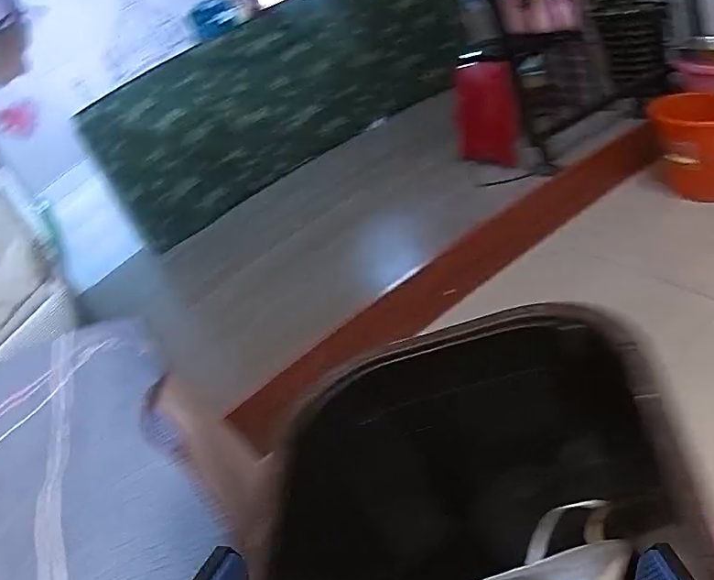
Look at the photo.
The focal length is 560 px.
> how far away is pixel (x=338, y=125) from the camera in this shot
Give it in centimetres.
254.7cm
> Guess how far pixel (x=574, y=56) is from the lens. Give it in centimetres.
156.9cm
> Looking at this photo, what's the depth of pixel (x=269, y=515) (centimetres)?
25.9cm
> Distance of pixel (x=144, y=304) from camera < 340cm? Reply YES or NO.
YES
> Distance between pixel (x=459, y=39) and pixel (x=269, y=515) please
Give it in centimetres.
285.7cm
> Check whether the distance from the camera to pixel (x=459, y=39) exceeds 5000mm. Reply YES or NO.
NO
